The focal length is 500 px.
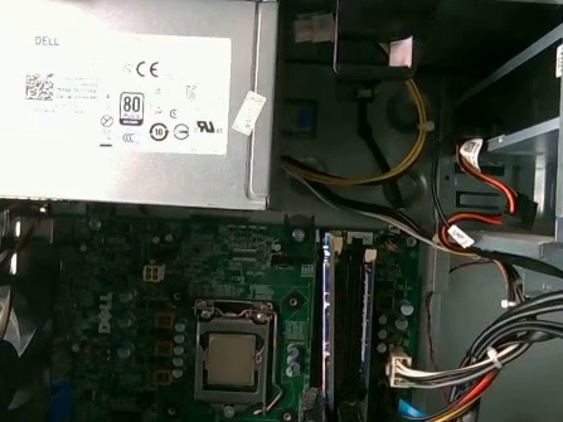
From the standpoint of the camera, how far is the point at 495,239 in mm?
229

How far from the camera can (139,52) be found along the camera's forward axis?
0.183 metres

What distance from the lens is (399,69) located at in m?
0.184

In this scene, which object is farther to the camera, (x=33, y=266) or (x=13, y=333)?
(x=33, y=266)

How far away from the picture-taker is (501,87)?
0.806 ft

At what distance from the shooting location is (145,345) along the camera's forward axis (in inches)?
12.80

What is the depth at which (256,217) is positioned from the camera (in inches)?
13.01

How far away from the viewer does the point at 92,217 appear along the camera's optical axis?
1.079 feet

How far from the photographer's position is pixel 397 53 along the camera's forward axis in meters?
0.186

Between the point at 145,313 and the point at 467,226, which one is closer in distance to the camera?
the point at 467,226

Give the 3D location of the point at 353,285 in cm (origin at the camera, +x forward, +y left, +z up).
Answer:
(30.8, -4.5, -4.6)

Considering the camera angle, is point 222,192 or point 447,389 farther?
point 447,389

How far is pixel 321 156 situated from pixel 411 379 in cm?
15.1

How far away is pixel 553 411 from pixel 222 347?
0.235 meters

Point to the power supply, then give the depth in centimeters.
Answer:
(88, 96), 18.4 centimeters

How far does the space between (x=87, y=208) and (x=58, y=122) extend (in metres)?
0.159

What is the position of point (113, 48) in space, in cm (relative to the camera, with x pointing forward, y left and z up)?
(18.3, 6.1, 5.9)

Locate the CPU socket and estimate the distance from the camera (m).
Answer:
(232,362), 0.318 m

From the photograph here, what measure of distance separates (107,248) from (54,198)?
149mm
